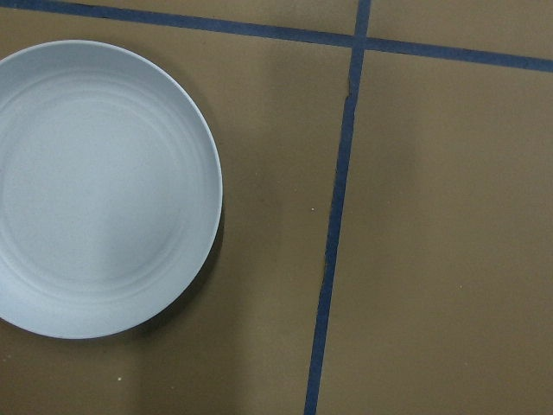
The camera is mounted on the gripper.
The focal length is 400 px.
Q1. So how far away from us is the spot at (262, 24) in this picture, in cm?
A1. ~33 cm

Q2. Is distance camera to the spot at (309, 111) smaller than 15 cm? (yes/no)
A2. No

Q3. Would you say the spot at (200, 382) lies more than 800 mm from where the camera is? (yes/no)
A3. No

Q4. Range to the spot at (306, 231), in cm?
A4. ~33 cm

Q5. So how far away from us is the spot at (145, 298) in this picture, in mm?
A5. ~316 mm

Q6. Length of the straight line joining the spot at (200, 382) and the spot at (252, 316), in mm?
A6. ~72 mm

